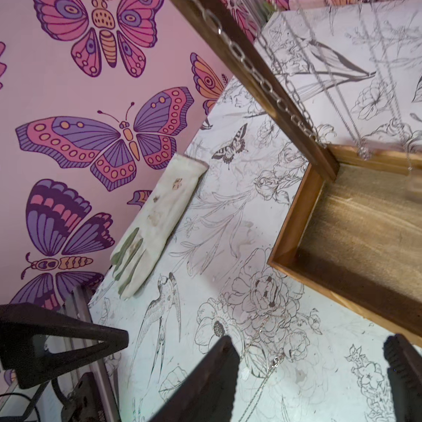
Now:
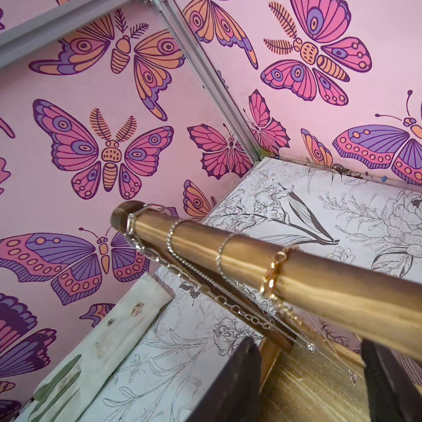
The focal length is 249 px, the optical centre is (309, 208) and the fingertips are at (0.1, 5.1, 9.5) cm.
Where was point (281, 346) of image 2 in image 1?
[327, 176]
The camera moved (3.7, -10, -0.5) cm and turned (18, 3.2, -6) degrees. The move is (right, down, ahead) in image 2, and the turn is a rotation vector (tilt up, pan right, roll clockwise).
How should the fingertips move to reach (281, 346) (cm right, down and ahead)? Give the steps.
In image 1: (327, 176)
Lens distortion: small, but non-square pixels can throw off triangulation
Depth ~ 30.8 cm
Right of the camera ~ -3.5 cm
Down from the camera ~ 15.9 cm
From the fingertips = (right, down, depth) - fingertips = (-3.5, 15.9, 30.8) - (0.1, 5.1, 9.5) = (-3.6, 10.8, 21.3) cm
Is that point where the fingertips would close? no
